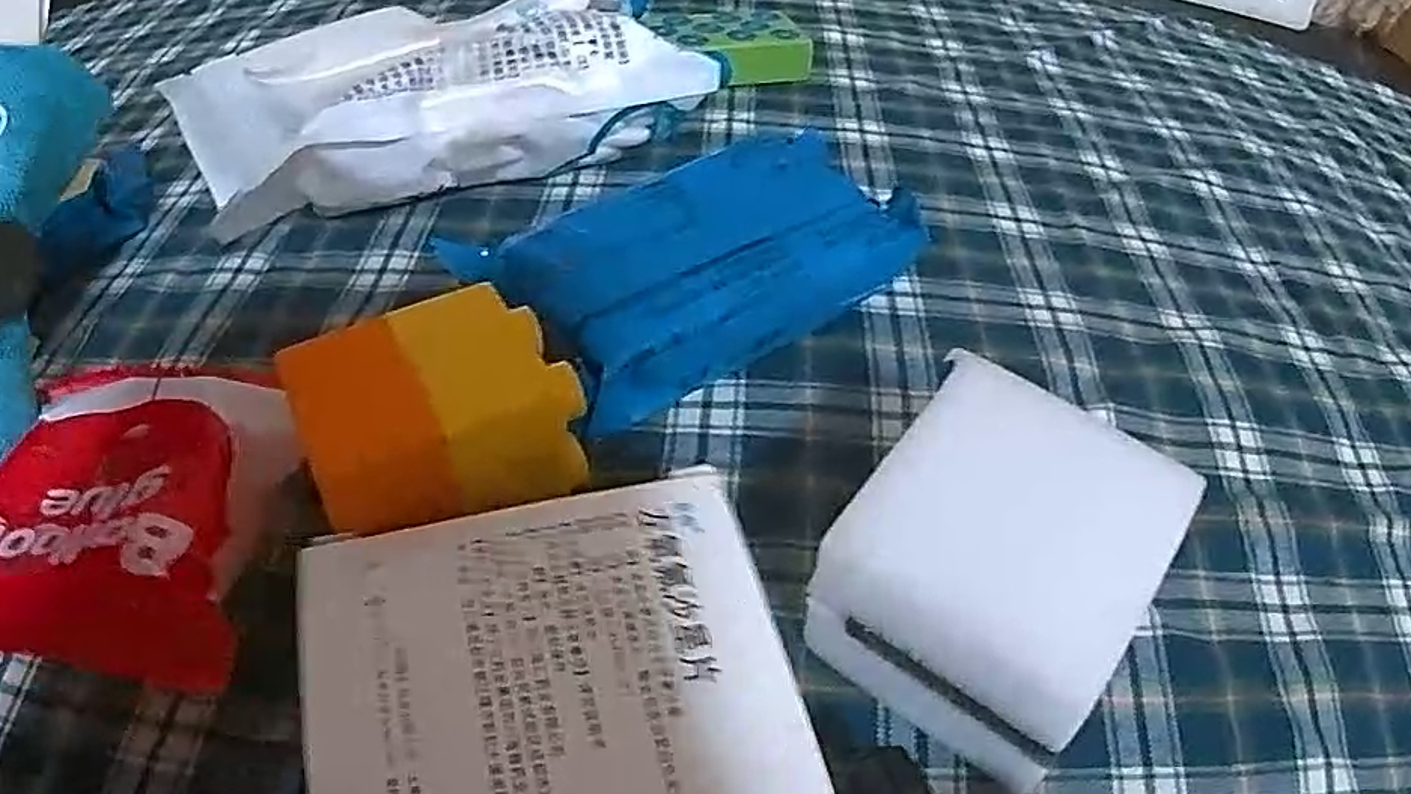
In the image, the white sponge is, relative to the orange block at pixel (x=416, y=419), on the right.
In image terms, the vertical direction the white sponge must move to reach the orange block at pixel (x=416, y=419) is up.
